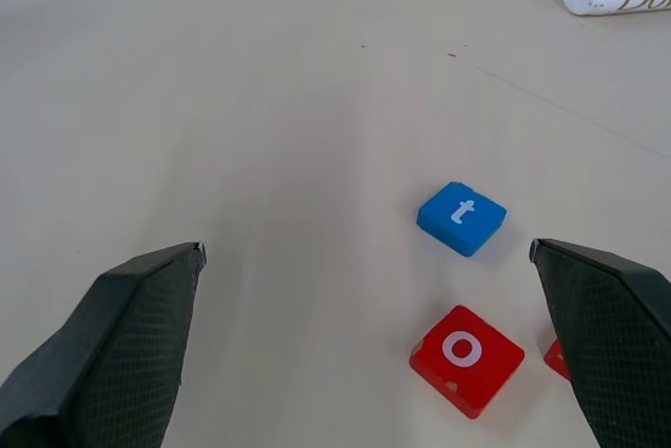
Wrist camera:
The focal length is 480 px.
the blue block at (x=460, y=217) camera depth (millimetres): 213
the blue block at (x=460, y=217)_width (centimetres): 3.1
